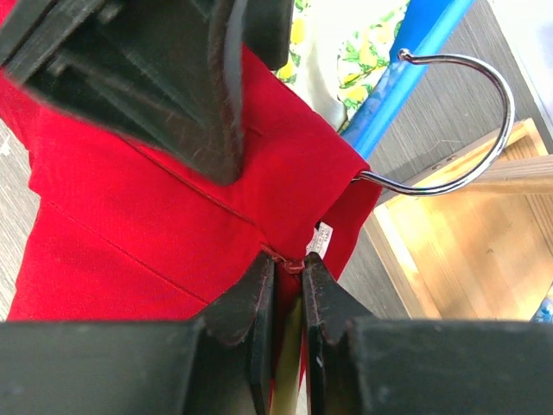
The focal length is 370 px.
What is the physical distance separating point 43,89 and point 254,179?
75 millimetres

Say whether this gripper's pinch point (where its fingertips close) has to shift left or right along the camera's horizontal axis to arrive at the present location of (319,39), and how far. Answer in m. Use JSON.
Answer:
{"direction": "right", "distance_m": 0.039}

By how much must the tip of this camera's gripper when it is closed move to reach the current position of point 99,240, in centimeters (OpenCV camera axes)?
(-8.1, -0.5, 1.6)

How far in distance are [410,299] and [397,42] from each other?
11.09 inches

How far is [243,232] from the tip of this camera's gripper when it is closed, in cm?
2.4

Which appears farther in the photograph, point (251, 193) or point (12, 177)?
point (12, 177)

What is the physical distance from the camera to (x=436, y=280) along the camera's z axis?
1.499 feet

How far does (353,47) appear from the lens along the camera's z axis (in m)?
0.366

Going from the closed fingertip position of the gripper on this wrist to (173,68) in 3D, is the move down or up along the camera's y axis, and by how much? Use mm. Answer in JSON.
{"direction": "up", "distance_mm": 56}

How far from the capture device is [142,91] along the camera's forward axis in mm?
108

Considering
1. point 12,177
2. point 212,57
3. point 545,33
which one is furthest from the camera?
point 545,33

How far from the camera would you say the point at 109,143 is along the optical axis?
174mm

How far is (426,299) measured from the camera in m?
0.408

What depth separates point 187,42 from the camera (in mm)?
93

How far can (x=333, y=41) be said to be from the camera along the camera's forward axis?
1.203 feet

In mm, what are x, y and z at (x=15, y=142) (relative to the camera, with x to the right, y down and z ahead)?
(-264, -66, 391)

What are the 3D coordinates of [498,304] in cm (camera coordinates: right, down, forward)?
(29.1, 12.7, 47.0)

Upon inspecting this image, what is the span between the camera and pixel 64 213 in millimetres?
170

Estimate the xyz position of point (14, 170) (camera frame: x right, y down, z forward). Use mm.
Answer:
(-265, -37, 390)

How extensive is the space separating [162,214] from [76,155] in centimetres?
5.1

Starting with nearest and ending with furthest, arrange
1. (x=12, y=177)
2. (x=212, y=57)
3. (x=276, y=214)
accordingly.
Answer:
1. (x=212, y=57)
2. (x=276, y=214)
3. (x=12, y=177)

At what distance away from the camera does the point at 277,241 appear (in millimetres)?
142

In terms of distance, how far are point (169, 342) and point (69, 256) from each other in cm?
15.3

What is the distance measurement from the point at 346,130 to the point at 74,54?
30.2cm

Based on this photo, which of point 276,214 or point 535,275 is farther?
point 535,275

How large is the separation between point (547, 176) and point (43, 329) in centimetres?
33.1

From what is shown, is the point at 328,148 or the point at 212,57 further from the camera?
the point at 328,148
